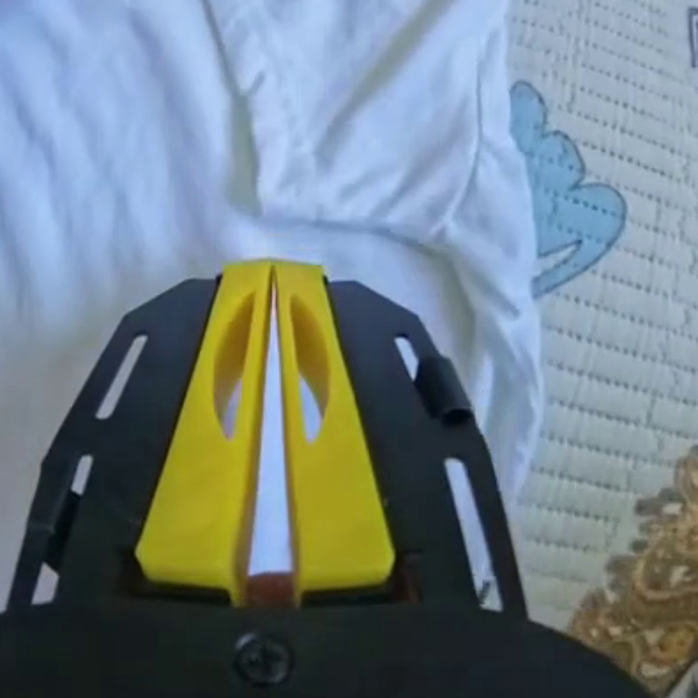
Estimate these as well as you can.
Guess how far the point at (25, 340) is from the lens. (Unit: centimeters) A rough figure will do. The depth is 19 centimeters.
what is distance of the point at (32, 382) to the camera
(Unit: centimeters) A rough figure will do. Estimated at 19 centimeters.
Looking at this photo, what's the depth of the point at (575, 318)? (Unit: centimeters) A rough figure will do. Close to 20 centimeters.
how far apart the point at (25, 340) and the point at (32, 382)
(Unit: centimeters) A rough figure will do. Best guess: 2 centimeters.
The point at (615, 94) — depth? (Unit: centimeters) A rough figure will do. Estimated at 20 centimeters.
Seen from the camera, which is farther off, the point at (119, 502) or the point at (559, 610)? The point at (559, 610) is farther.
